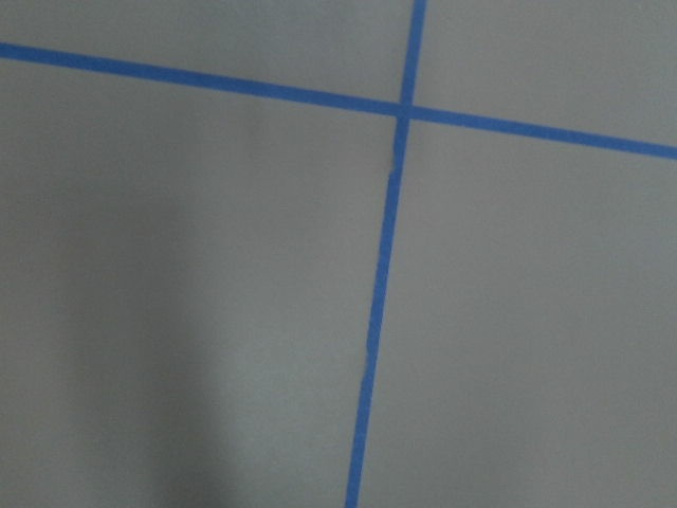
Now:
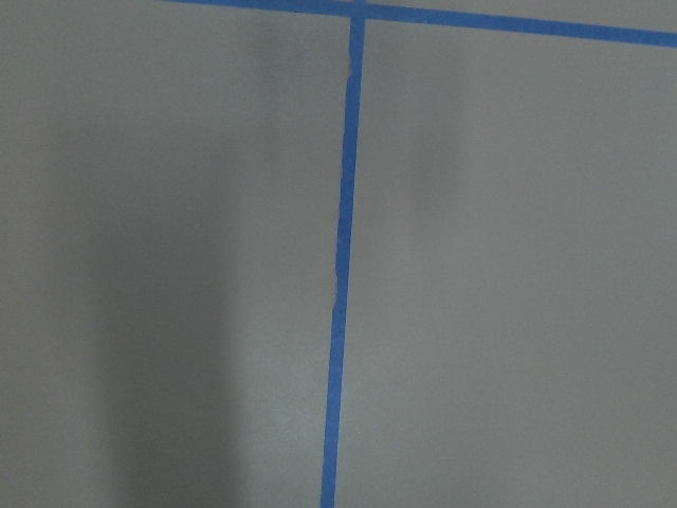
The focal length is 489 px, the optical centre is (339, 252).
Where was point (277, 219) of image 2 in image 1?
[317, 297]
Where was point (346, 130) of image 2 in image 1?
[385, 219]
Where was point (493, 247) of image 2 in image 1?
[508, 329]
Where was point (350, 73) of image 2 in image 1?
[393, 167]
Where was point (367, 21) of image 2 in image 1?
[411, 121]
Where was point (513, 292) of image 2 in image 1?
[523, 370]
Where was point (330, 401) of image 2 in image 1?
[353, 464]
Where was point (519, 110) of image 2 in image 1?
[540, 209]
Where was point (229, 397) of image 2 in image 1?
[261, 458]
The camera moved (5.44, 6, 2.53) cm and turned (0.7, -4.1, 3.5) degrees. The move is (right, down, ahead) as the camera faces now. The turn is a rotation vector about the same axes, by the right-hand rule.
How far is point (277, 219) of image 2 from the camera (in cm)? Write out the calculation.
Match in image 1: (317, 297)
Lens distortion: small
Corrected for the turn = (317, 297) rotated by (-0.7, 4.1, -3.5) degrees = (355, 303)
Shift in y = 303 - 219 = 84 px
Pixels from centre = 303 - 252 = 51 px
Depth = (focal length * move down - pixels from centre * move ahead) / shift = (489 * 6 - 51 * 2.53) / 84 = (2934 - 129.03) / 84 = 2804.97 / 84 = 33.4 cm
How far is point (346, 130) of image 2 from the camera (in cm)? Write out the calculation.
Match in image 1: (385, 219)
Lens distortion: small
Corrected for the turn = (385, 219) rotated by (-0.7, 4.1, -3.5) degrees = (419, 221)
Shift in y = 221 - 130 = 91 px
Pixels from centre = 221 - 252 = -31 px
Depth = (focal length * move down - pixels from centre * move ahead) / shift = (489 * 6 - (-31) * 2.53) / 91 = (2934 - (-78.43)) / 91 = 3012.43 / 91 = 33.1 cm
